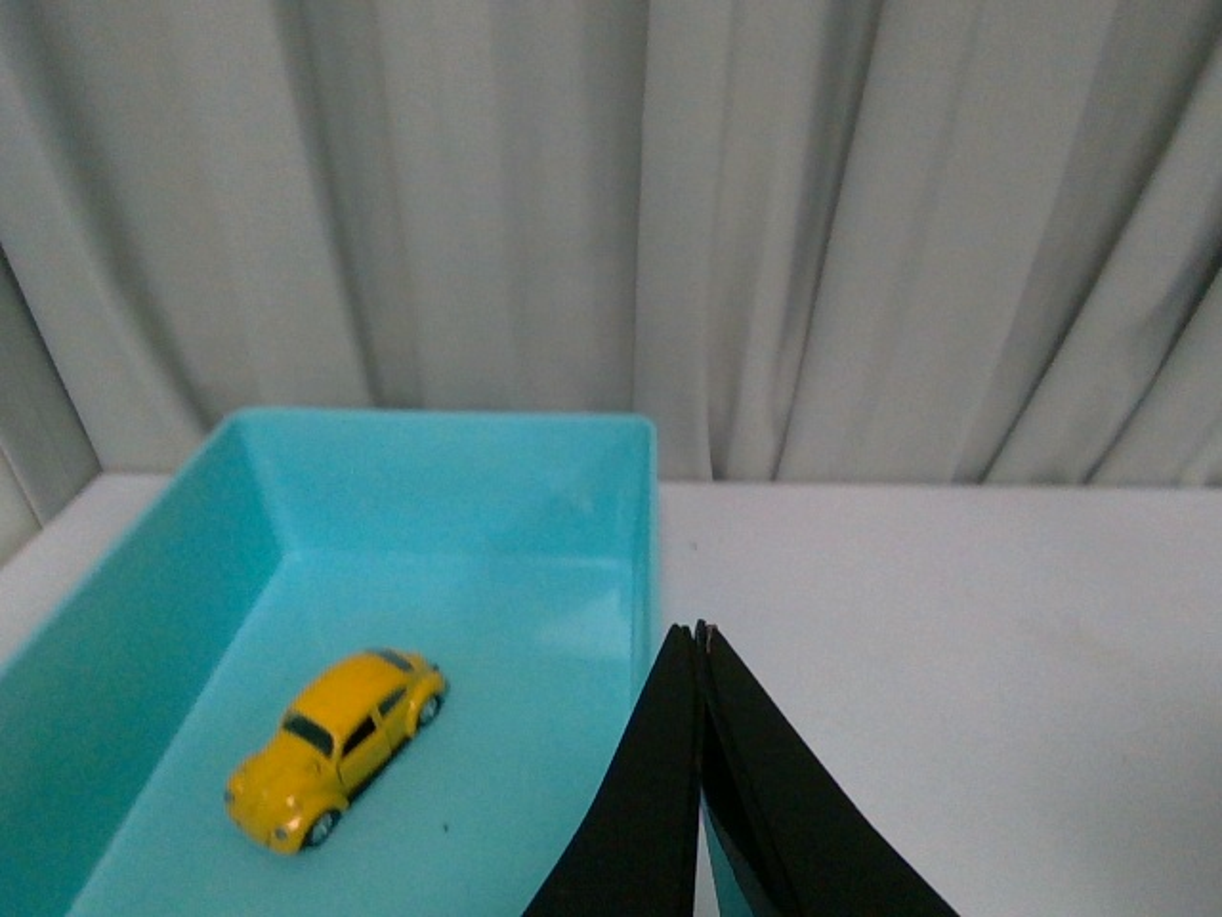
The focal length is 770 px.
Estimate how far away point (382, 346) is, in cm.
49.2
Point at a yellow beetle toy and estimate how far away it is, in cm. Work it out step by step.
Location: (338, 747)
Edge pixels: (292, 705), (371, 777)
Apparent span = √((371 − 292)² + (777 − 705)²) = 107 px
Physical span ≈ 4.7 cm
Depth = focal length × physical span ÷ apparent span = 770 × 4.7 ÷ 107 = 33.8 cm
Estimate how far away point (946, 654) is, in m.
0.426
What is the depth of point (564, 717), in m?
0.376
